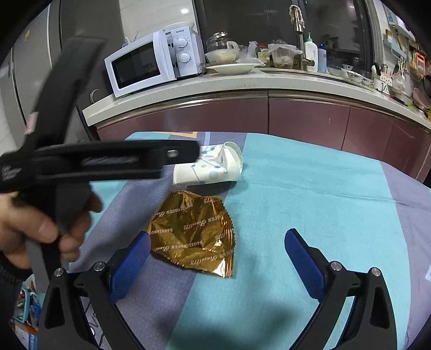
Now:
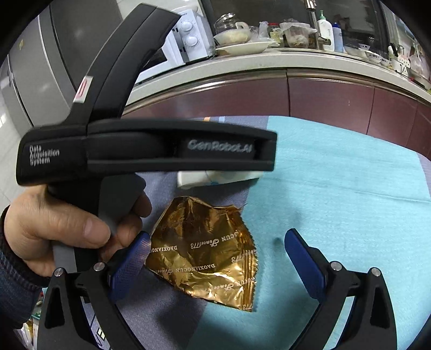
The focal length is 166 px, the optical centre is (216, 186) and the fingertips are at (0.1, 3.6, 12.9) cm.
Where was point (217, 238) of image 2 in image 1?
[204, 219]
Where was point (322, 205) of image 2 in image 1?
[286, 201]
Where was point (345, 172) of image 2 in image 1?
[307, 177]
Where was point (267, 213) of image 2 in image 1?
[243, 206]
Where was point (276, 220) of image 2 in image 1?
[250, 211]
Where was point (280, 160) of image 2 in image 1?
[253, 167]
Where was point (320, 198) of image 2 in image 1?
[284, 196]
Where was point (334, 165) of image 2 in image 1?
[297, 171]
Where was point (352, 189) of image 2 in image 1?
[313, 190]
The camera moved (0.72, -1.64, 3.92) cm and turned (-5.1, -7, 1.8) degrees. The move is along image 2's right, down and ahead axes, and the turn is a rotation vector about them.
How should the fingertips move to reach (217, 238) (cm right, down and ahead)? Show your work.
Match in image 1: (204, 219)
Lens distortion: small
Corrected for the turn = (204, 219) rotated by (5.1, 7, -1.8) degrees = (225, 204)
Shift in y = 204 - 238 = -34 px
Pixels from centre = 204 - 186 = 18 px
Depth = (focal length · move down - pixels from centre · move ahead) / shift = (166 · (-1.64) - 18 · 3.92) / (-34) = (-272.24 - 70.56) / (-34) = -342.8 / (-34) = 10.1 cm
Right of the camera = (x - centre x) · depth / focal length = (217 - 216) · 10.1 / 166 = 0.1 cm
Down from the camera = (y - centre y) · depth / focal length = (238 - 186) · 10.1 / 166 = 3.2 cm
Offset = (right, down, depth) - fingertips = (0.1, 3.2, 10.1) - (0.1, 3.6, 12.9) = (0.0, -0.4, -2.8) cm
Between the fingers? maybe
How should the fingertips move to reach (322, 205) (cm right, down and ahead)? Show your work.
Match in image 1: (286, 201)
Lens distortion: too large to triangulate
Estimated depth ≈ 11.5 cm
Right of the camera ≈ 8.8 cm
Down from the camera ≈ 1.6 cm
Offset = (right, down, depth) - fingertips = (8.8, 1.6, 11.5) - (0.1, 3.6, 12.9) = (8.7, -2.0, -1.4) cm
Between the fingers? no
